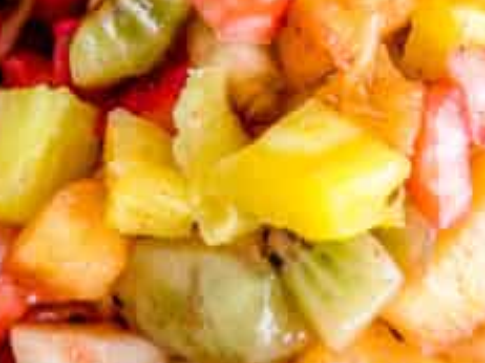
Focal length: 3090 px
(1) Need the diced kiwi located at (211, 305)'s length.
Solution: 2.2 centimeters.
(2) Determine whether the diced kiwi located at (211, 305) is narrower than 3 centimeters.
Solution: Yes.
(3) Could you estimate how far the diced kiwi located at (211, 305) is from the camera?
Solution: 34.6 centimeters.
